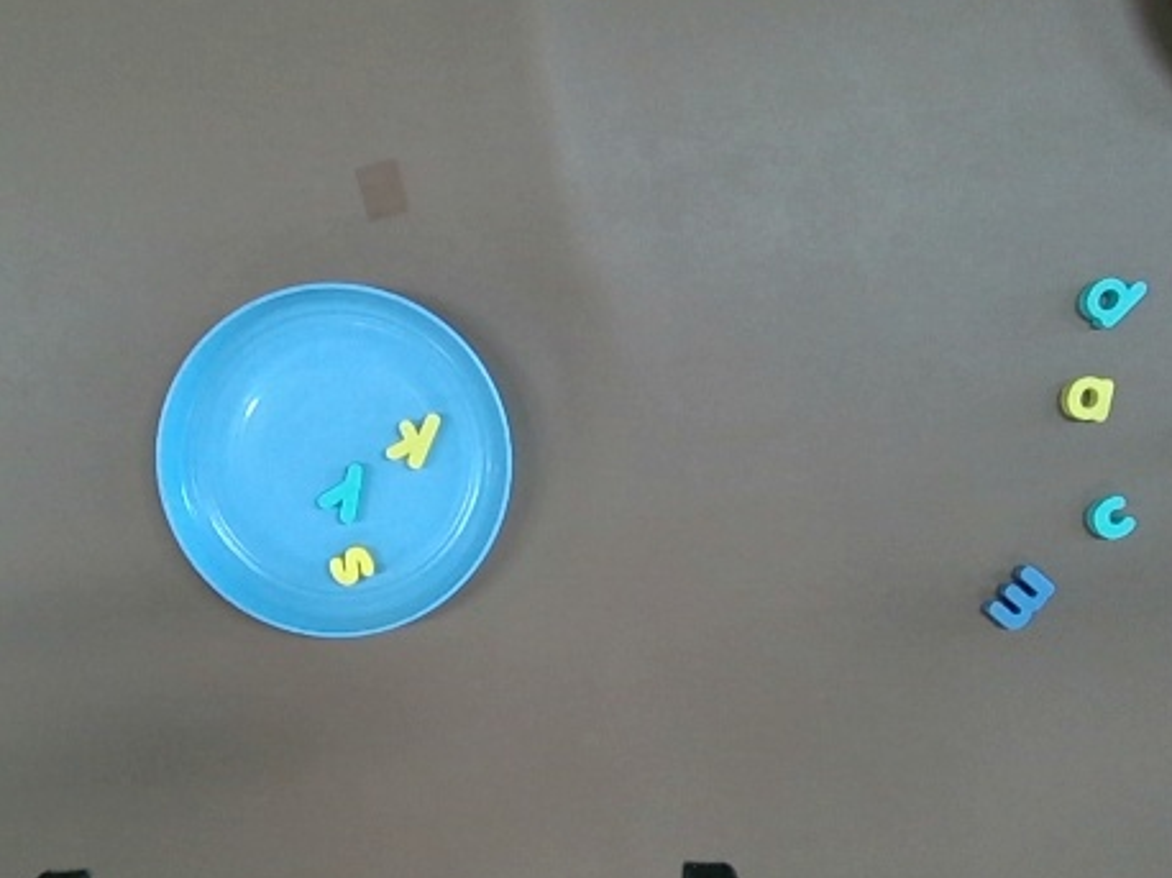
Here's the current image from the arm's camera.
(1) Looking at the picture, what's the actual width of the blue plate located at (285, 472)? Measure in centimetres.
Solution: About 19.7 cm across.
